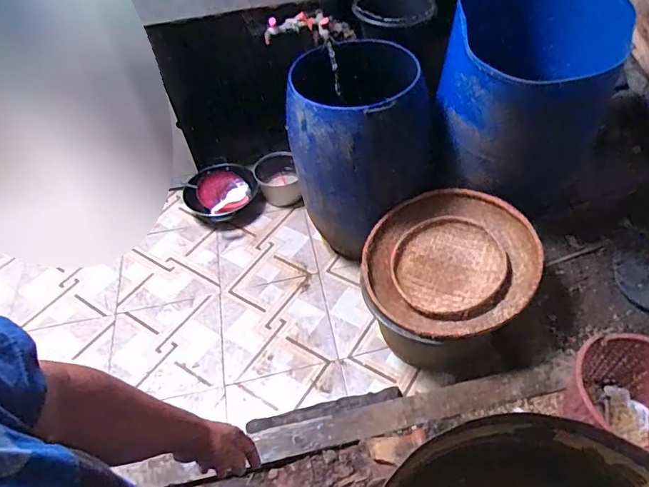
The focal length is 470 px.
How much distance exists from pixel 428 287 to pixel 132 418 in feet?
3.648

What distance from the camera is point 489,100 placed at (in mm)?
1348

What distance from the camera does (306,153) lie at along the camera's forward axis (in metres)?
1.512

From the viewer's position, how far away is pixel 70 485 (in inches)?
11.29

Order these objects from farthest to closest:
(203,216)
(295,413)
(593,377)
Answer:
(203,216) → (295,413) → (593,377)

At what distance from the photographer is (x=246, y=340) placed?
5.658 ft

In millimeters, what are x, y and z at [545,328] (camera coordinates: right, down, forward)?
(739, 283, 1513)

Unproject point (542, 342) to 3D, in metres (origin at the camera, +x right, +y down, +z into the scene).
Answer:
(0.723, 0.329, 1.506)

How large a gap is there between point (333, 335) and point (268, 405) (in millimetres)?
331

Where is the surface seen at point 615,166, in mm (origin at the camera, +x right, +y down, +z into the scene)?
(1220, -321, 1881)

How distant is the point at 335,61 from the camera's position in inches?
62.34

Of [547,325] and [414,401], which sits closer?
[414,401]

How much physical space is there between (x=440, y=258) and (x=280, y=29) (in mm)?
1019

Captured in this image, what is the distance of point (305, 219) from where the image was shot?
2.070 metres

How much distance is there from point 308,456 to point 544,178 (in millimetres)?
1228

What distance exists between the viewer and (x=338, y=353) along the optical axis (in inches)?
65.44

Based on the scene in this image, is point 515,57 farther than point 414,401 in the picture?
Yes

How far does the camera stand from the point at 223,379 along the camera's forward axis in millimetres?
1632

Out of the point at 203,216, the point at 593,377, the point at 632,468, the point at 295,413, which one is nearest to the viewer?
the point at 632,468

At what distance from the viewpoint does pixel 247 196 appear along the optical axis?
2113 mm

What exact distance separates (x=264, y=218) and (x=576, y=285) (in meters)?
1.287

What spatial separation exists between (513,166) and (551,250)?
33.6 centimetres
